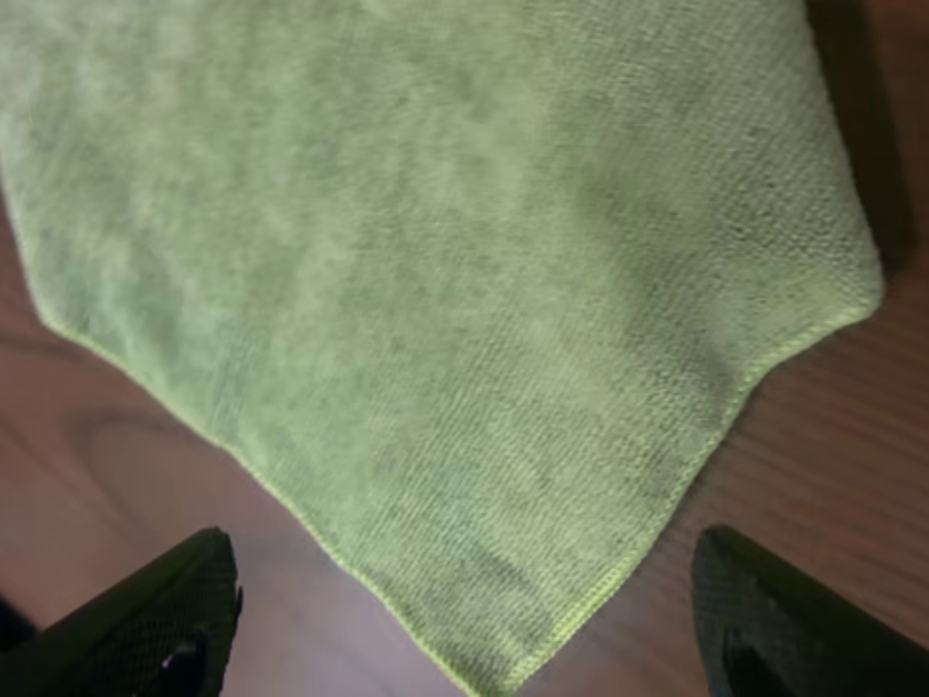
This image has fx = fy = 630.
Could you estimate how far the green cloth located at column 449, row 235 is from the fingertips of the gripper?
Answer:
Estimated at 9.7 cm.
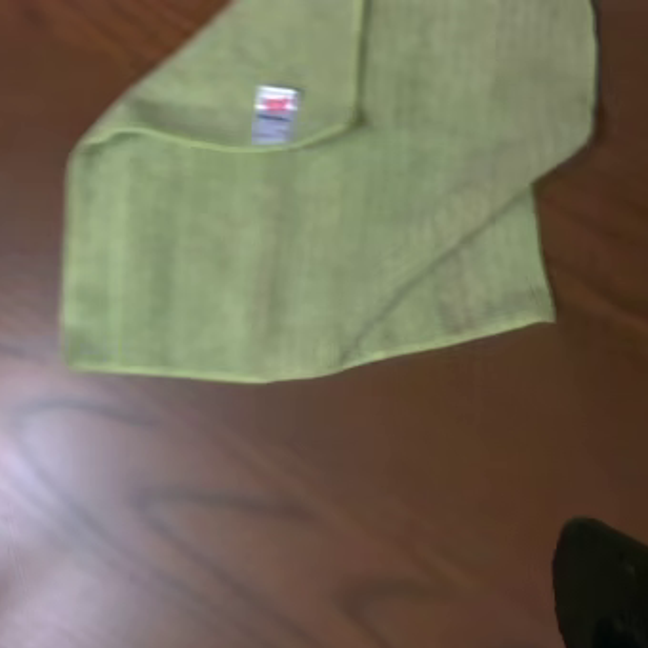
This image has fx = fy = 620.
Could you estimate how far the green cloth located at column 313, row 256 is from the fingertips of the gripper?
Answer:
Estimated at 28.8 cm.
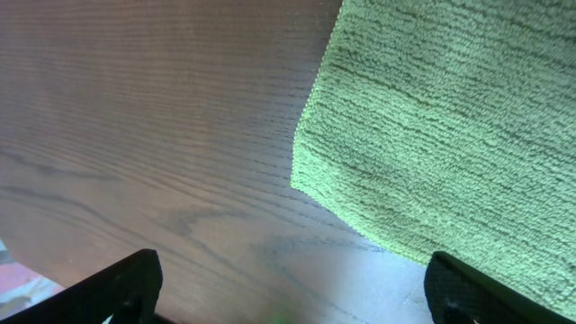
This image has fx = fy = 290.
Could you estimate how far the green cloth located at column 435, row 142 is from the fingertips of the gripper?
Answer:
Estimated at 9.0 cm.
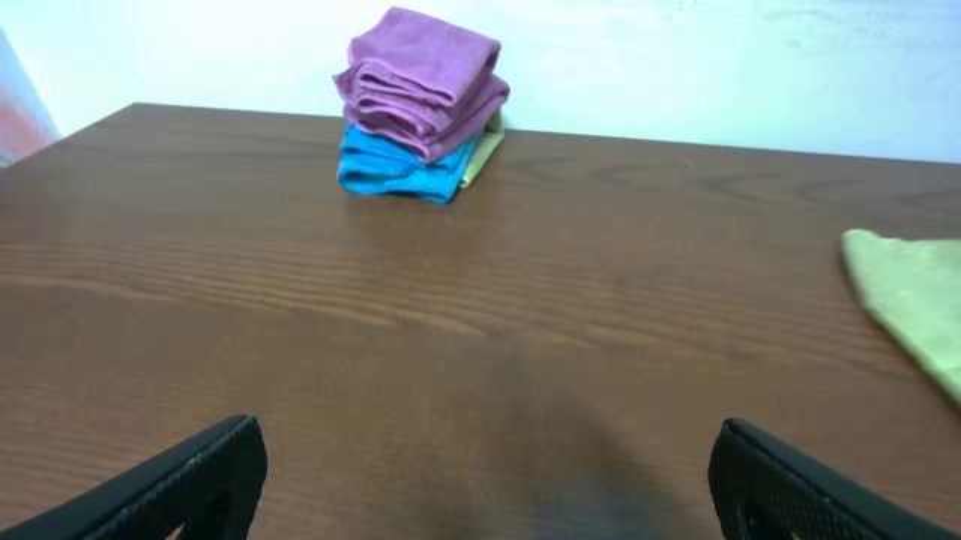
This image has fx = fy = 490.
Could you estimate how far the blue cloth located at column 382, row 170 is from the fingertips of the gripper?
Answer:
Estimated at 39.0 cm.
